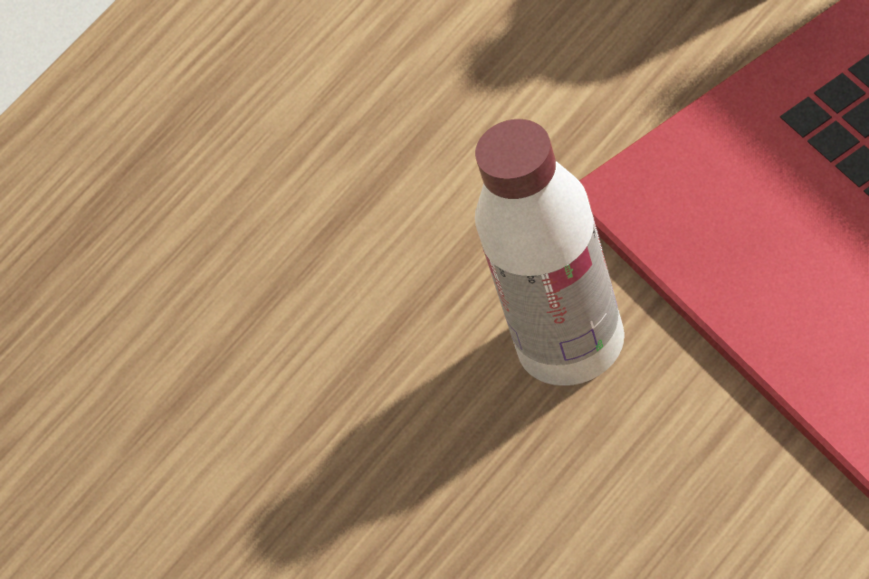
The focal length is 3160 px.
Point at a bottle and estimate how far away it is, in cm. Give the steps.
Pixel: (545, 257)
Edge pixels: (490, 268), (598, 234)
Span in pixels = √((598 - 490)² + (268 - 234)²) = 113 px
Real span ≈ 4.6 cm
Distance = focal length · real span / span in pixels = 3160 · 4.6 / 113 = 128.6 cm
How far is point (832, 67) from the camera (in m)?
1.382
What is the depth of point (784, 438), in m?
1.286
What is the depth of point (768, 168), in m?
1.355
